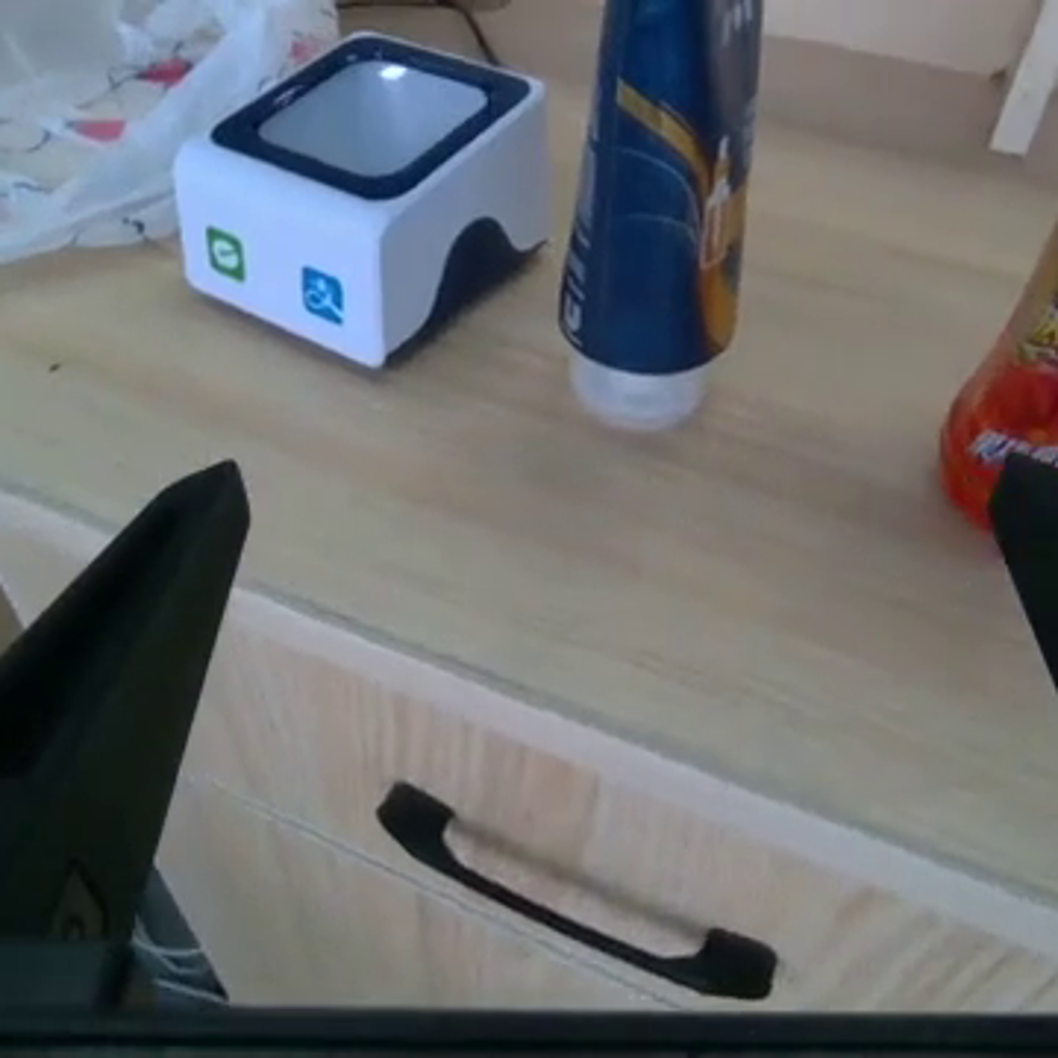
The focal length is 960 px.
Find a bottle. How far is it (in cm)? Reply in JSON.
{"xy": [653, 265], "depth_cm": 27.3}
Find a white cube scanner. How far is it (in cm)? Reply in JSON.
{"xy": [365, 189], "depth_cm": 31.7}
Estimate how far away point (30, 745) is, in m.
0.082
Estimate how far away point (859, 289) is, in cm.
39.7
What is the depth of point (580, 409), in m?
0.338
